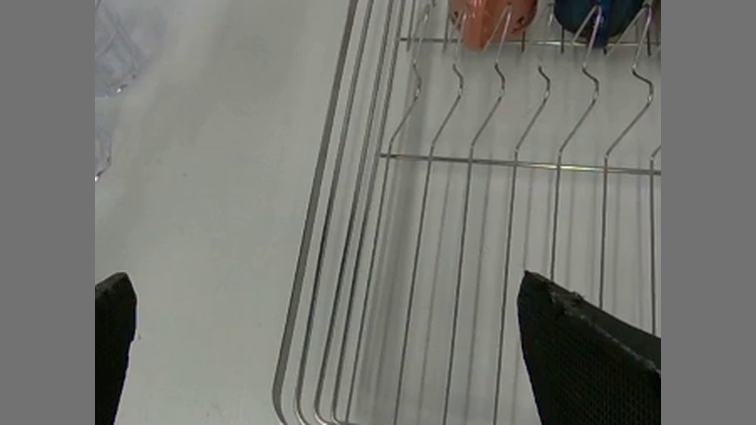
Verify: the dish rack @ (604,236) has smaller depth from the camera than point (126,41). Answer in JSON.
{"value": true}
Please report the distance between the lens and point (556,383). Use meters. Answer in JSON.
{"value_m": 0.125}
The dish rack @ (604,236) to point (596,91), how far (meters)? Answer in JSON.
{"value_m": 0.114}
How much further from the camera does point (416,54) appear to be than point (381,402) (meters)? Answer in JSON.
{"value_m": 0.104}
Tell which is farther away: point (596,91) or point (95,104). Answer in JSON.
{"value": "point (95,104)"}
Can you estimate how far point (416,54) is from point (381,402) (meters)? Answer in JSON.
{"value_m": 0.279}
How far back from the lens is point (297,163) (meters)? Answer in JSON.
{"value_m": 0.525}
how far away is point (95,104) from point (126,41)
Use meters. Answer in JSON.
{"value_m": 0.066}
